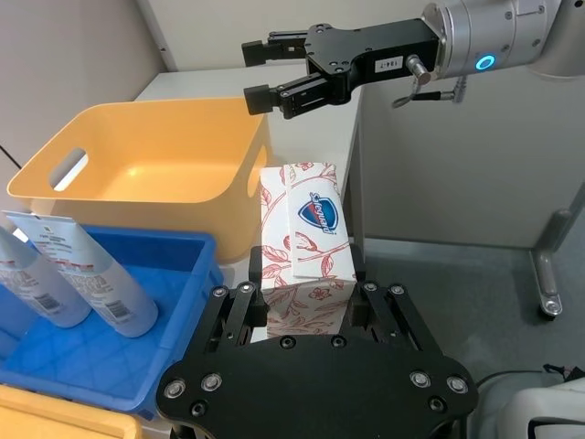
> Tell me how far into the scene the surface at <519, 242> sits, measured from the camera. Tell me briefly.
About 1.088m.
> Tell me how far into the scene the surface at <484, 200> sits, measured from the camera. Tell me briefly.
About 0.991m.
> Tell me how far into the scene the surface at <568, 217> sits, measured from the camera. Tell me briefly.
About 0.973m.
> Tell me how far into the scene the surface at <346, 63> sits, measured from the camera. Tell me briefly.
About 0.253m.
